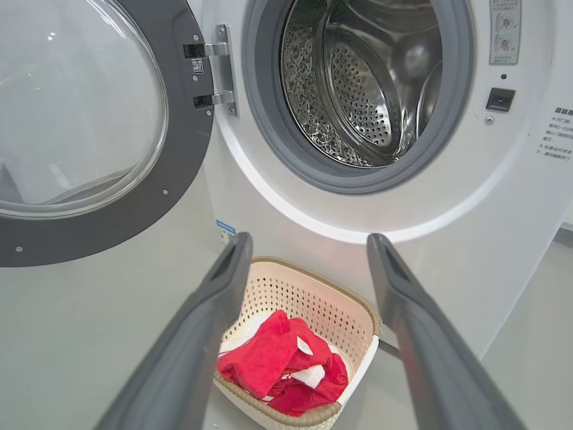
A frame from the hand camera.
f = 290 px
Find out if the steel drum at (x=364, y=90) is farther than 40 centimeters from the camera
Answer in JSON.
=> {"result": true}
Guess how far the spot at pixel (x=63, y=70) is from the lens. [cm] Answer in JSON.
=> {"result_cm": 31}
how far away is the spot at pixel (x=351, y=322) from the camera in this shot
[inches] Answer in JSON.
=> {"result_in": 19}
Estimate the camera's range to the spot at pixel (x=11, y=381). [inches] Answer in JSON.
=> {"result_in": 20}
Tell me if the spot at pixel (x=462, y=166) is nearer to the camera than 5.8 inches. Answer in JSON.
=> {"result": false}
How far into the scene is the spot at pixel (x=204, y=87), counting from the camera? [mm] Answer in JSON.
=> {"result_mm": 449}
